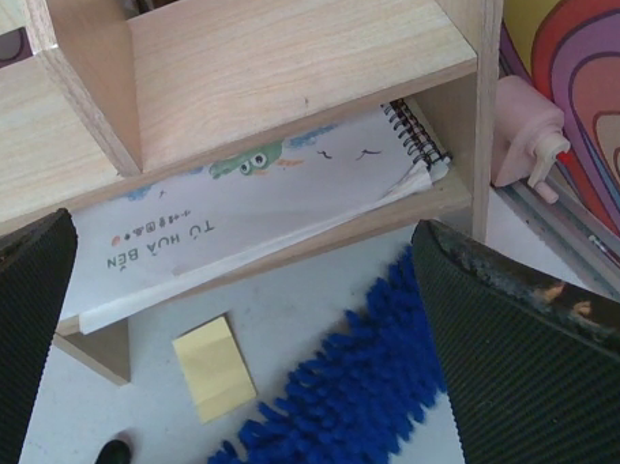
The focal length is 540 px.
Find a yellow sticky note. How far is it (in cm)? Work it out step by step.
Location: (214, 368)
Opposite edges: (198, 326), (230, 411)
Size in pixels = √((230 − 198)² + (411 − 326)²) = 91 px
Real size ≈ 7.8 cm
Distance = focal length × real size ÷ size in pixels = 540 × 7.8 ÷ 91 = 46.3 cm
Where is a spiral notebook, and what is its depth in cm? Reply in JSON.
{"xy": [251, 200], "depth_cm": 39.1}
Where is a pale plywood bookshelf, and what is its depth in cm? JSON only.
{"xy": [265, 38], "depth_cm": 32.1}
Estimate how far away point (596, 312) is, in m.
0.083
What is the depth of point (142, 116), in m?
0.309
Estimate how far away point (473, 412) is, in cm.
11.1
